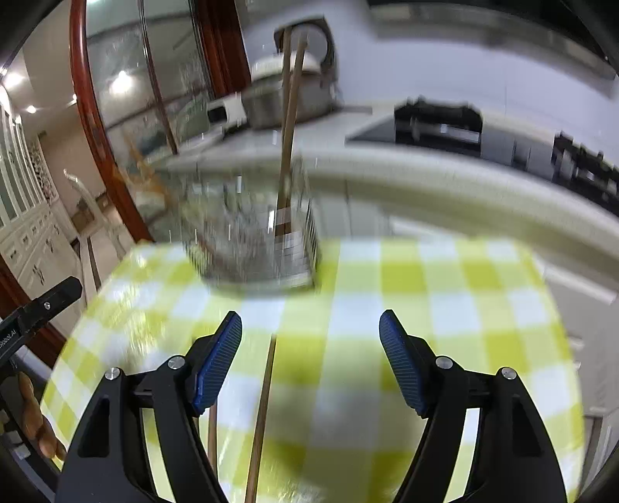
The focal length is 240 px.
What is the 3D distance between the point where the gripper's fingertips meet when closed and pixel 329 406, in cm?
10.8

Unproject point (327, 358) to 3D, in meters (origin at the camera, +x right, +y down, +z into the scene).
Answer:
(0.015, 0.100, 0.216)

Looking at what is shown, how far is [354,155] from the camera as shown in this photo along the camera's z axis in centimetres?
35.9

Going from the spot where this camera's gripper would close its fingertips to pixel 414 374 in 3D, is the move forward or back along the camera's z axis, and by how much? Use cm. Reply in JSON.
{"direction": "back", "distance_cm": 5.9}

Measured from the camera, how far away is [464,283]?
0.249 metres

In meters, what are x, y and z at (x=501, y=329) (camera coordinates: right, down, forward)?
(0.208, 0.080, 0.190)

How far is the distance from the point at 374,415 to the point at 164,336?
26.9 cm

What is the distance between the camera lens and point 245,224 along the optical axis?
0.731ft

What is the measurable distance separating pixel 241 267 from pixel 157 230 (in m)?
0.992

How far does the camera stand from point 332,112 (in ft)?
2.562

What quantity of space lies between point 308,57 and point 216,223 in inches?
27.81

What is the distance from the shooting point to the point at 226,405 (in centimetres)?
18.7

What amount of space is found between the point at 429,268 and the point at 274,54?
1.151 m

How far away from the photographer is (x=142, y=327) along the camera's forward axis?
0.277 metres

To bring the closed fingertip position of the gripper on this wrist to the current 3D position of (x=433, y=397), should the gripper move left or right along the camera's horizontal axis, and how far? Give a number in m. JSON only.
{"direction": "right", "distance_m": 0.039}

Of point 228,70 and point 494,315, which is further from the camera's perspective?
point 228,70

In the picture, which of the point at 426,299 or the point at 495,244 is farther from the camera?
the point at 495,244

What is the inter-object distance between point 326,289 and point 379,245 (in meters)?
0.104

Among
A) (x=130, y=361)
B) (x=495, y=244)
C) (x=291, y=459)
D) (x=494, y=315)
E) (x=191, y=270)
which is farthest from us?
(x=191, y=270)

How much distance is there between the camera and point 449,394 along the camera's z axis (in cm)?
5.6

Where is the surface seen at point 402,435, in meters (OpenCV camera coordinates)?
(0.075, 0.148, 0.144)

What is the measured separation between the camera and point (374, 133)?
17.47 inches

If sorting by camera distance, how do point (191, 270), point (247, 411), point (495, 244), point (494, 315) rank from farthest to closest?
point (191, 270) → point (495, 244) → point (494, 315) → point (247, 411)

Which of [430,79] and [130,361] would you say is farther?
[430,79]

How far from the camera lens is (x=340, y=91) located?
0.808 m

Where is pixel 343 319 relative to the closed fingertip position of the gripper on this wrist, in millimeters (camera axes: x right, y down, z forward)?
(33, 31, 119)

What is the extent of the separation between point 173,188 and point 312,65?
0.848m
